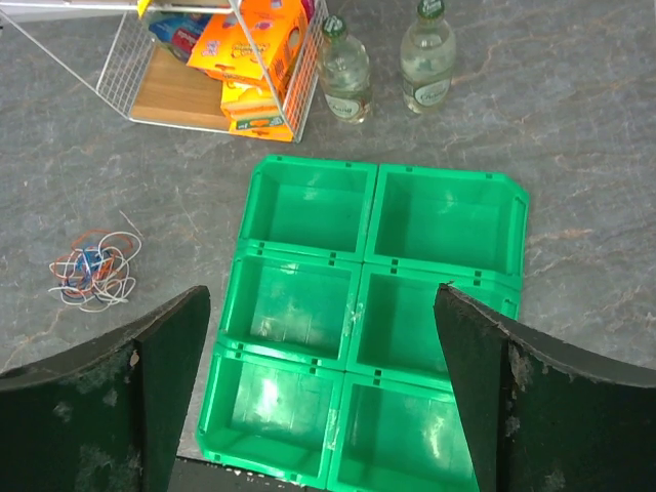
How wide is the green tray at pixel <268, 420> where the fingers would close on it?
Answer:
Approx. 119mm.
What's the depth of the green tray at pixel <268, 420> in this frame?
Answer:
Approx. 511mm.
